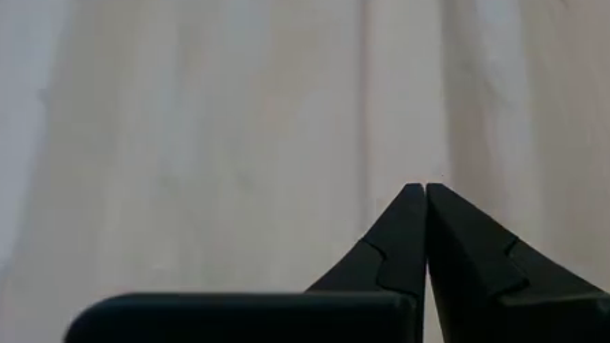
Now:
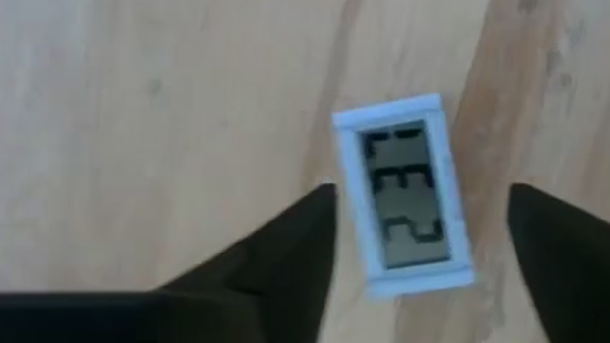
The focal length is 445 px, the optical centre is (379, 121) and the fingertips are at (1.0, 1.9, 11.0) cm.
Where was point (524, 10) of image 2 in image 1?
[466, 71]
